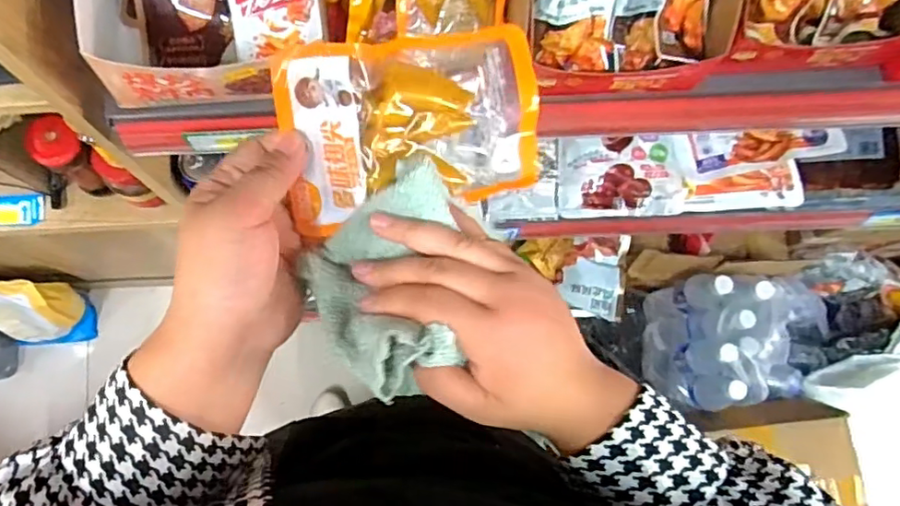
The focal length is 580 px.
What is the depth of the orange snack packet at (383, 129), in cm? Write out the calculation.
Opposite edges: (278, 127), (537, 85)
Physical span ≈ 14.9 cm
Apparent span = sqrt((537 - 278)^2 + (127 - 85)^2) = 262 px
Distance from the camera = focal length * physical span / apparent span = 580 * 14.9 / 262 = 33.0 cm
